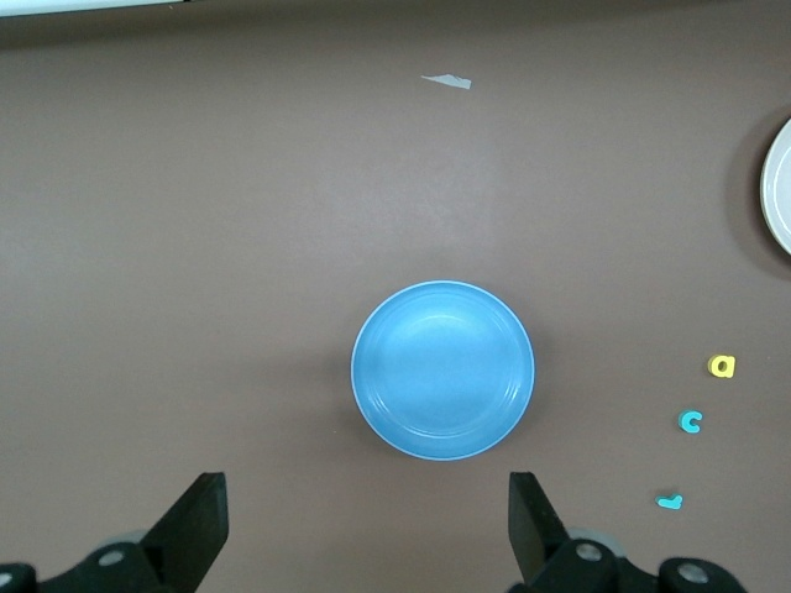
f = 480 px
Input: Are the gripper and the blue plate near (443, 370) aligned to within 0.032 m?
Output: no
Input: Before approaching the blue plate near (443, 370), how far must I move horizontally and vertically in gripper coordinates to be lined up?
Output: right by 0.058 m / down by 0.047 m
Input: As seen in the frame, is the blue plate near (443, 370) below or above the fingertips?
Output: above
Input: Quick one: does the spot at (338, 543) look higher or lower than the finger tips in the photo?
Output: lower
